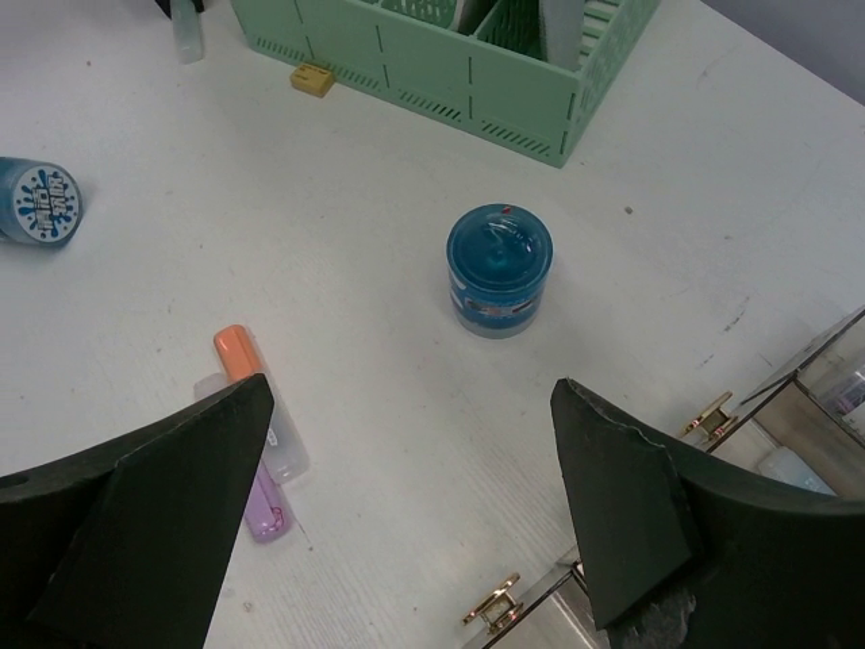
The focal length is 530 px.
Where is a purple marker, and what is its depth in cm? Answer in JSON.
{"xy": [268, 519], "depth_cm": 31.9}
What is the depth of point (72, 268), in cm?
42.1
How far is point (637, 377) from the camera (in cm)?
35.3
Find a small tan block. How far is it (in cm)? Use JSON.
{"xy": [311, 80], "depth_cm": 46.6}
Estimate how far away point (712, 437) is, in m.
0.310
